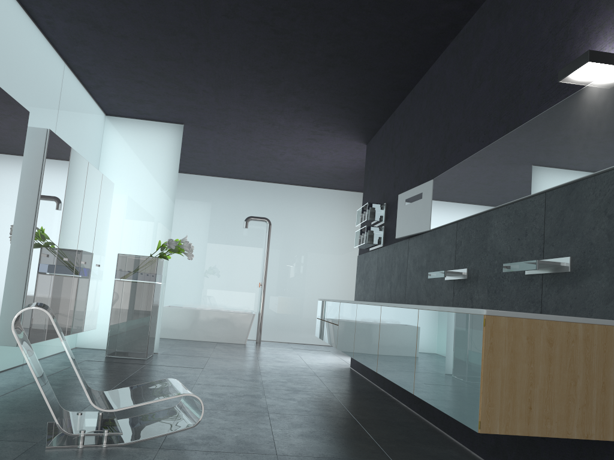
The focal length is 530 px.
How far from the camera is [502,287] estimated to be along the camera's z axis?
12.5 ft

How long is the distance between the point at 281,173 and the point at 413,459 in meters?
8.73

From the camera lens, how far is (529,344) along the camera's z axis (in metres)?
2.46

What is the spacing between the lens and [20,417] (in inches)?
157

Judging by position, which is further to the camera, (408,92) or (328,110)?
(328,110)

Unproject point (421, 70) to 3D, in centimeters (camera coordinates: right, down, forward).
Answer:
(132, -198, 613)

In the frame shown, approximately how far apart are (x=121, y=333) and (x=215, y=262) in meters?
4.93

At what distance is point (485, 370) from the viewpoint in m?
2.42

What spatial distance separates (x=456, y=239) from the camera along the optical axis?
4742mm

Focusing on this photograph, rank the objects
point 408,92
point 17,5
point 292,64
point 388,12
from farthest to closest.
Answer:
point 408,92 → point 292,64 → point 17,5 → point 388,12

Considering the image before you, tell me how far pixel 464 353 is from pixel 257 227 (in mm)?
10294

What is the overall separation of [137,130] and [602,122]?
293 inches

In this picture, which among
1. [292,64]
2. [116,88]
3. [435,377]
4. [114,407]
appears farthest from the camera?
[116,88]

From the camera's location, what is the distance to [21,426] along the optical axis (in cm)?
377

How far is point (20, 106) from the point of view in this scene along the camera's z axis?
4742 mm

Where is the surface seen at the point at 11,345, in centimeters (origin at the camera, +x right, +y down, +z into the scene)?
(-289, 102, 521)

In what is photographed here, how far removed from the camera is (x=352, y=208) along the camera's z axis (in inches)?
512

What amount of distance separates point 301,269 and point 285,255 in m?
0.50

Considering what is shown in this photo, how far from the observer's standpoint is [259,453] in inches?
142

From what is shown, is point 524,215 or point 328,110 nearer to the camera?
point 524,215

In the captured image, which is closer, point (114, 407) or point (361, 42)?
point (114, 407)

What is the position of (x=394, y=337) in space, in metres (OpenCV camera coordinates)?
(0.63, 0.69, 3.83)

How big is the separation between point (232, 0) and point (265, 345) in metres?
7.86
